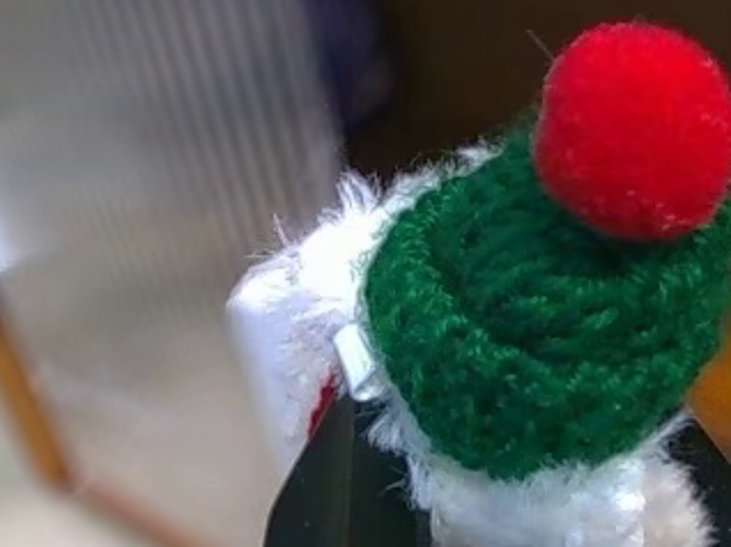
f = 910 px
Question: Guess how far pixel (x=56, y=492) is from the lens. Give it in centimetres. Number only.
Answer: 43.8

Question: Guess how far pixel (x=474, y=244) is from the lens. Give it in centimetres. Number only.
Answer: 7.4

Question: Guess how far pixel (x=651, y=40) is from the lens. Give it in centimetres. Number only.
Answer: 7.2

